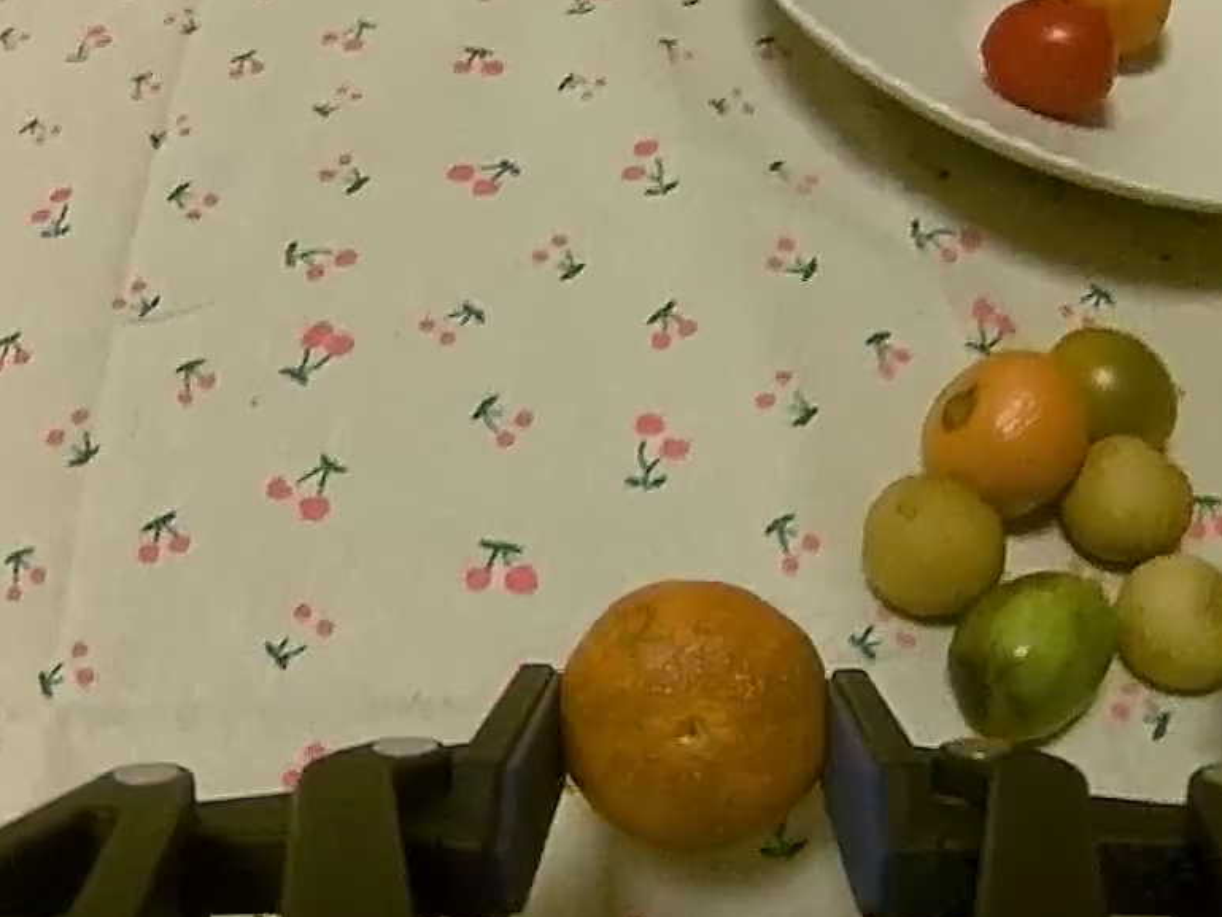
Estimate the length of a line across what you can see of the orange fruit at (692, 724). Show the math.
Real size ≈ 3.4 cm
Edge pixels: (692, 582), (692, 849)
Size in the image = 849 - 582 = 267 px
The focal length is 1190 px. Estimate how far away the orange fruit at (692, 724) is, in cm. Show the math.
Distance = focal length × real size / size in the image = 1190 × 3.4 / 267 = 15.2 cm
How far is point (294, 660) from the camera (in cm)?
20.7
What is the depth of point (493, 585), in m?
0.222
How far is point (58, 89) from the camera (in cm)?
30.1
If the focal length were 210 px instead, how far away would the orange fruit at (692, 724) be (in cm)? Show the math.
Distance = focal length × real size / size in the image = 210 × 3.4 / 267 = 2.7 cm
